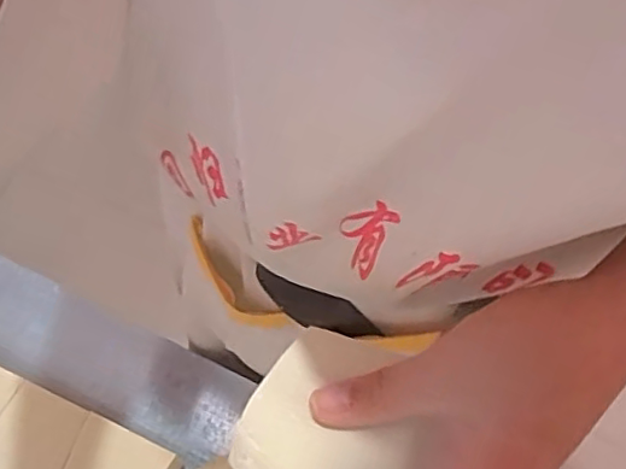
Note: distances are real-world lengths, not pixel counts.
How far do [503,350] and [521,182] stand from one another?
0.066 m

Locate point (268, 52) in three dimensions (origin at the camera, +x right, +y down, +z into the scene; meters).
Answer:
(-0.012, -0.049, 0.205)

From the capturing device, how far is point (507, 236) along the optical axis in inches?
10.72

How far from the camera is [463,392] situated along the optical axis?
26.7 cm

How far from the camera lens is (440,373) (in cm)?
27.4

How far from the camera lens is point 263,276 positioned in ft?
1.400

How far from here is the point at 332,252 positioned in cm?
32.3

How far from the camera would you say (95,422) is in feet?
1.902

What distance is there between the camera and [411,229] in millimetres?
293

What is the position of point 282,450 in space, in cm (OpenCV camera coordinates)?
(-1.3, 9.3, 28.6)

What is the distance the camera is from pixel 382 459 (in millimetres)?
270

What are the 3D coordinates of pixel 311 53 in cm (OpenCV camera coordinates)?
(0.0, -4.5, 19.2)

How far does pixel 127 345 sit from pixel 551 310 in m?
0.478

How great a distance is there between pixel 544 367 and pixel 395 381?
5.9 cm

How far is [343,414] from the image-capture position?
0.927 ft
